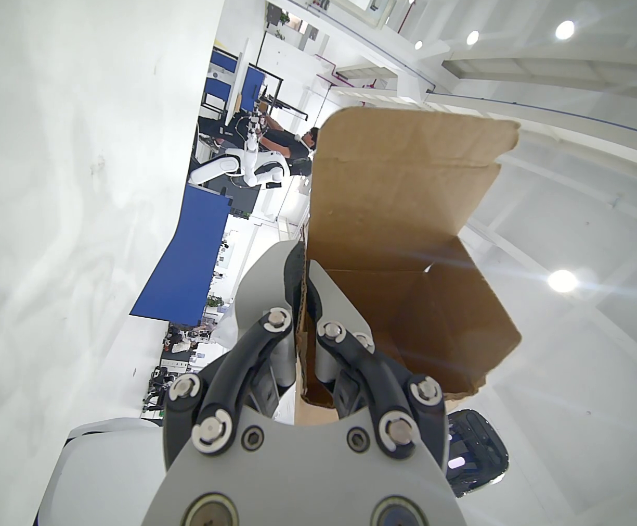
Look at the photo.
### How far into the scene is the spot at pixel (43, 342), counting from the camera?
16.9 cm

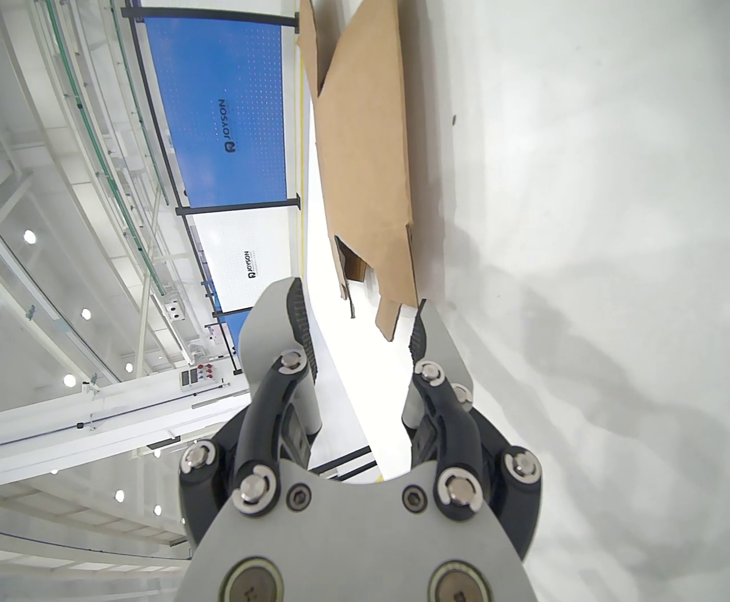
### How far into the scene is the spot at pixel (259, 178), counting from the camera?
250.4 cm

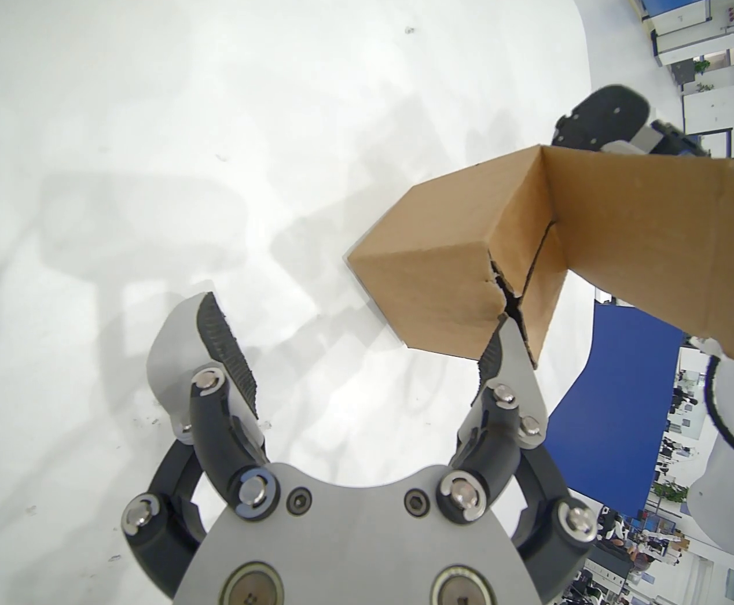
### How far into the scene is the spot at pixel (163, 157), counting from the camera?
10.5 cm

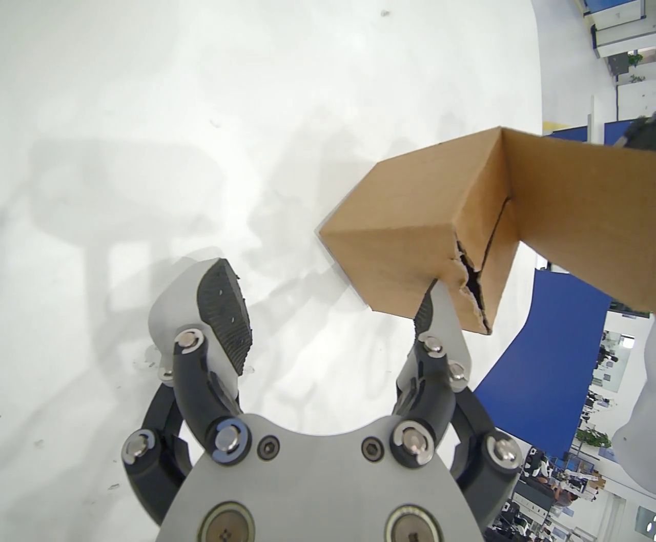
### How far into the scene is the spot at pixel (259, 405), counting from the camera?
15.2 cm

